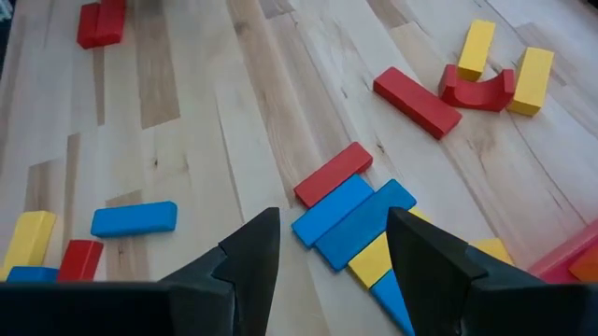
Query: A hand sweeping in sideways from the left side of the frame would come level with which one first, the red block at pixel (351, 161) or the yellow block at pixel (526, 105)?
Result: the red block
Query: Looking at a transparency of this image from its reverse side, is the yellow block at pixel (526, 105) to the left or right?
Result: left
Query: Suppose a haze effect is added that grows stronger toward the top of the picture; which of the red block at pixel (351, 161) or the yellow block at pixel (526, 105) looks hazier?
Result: the yellow block
